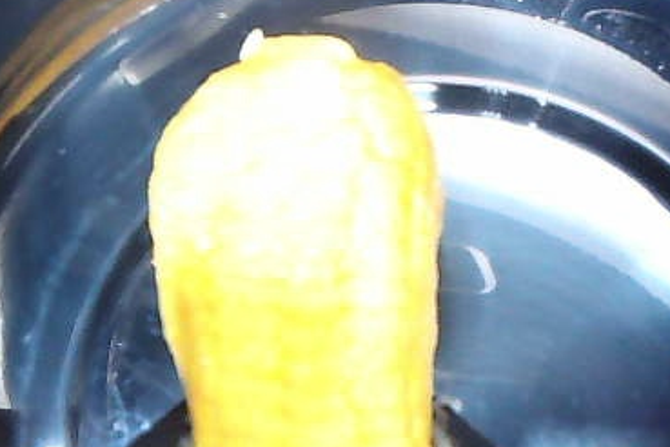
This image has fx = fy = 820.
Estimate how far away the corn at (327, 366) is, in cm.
10.7
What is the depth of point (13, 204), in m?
0.152
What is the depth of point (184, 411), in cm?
11.8
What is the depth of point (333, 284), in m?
0.095
